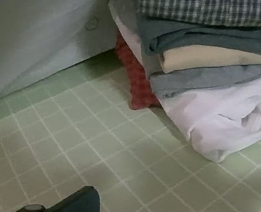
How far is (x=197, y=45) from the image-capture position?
0.368 m

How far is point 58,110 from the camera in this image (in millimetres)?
499

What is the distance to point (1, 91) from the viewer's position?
1.669 feet

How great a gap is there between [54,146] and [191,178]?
20.0cm

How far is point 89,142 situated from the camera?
0.433 m

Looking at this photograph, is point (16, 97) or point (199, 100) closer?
point (199, 100)

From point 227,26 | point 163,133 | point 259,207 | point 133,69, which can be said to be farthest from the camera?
point 133,69

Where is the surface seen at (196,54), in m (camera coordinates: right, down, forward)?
(0.081, -0.065, 0.370)

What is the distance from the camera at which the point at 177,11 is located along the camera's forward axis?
348mm

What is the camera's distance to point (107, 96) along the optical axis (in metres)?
0.519

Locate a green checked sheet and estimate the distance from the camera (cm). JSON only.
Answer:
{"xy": [126, 147], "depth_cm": 42.1}

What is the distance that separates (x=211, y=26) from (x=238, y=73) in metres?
0.082

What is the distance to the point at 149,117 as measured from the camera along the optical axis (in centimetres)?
46.8

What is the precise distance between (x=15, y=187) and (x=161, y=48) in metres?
0.258

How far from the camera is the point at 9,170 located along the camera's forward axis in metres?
0.399

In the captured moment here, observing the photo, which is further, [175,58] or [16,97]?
[16,97]

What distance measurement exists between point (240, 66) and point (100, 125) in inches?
8.81

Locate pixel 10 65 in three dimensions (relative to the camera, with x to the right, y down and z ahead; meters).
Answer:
(-0.204, -0.068, 0.485)
